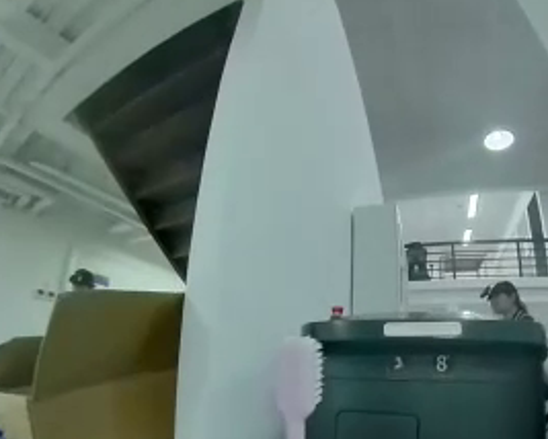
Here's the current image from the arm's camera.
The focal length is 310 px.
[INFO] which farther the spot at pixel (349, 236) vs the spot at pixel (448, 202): The spot at pixel (448, 202).
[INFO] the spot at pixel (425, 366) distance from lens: 47 cm.
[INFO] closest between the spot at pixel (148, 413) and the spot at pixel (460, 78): The spot at pixel (148, 413).
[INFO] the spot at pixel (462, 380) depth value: 43 cm.
